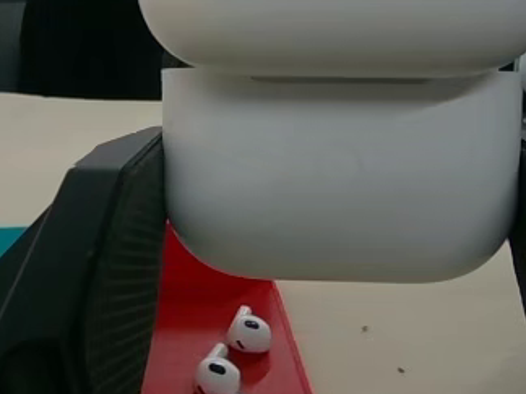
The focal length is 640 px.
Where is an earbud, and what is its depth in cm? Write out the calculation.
Position in the image: (250, 333)
Edges: (232, 323), (270, 341)
Size in the image = √((270 - 232)² + (341 - 323)²) = 42 px
True size ≈ 2.0 cm
Distance from the camera = focal length × true size / size in the image = 640 × 2.0 / 42 = 30.5 cm
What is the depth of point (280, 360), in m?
0.307
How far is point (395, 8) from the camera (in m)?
0.076
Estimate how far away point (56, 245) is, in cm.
6.6
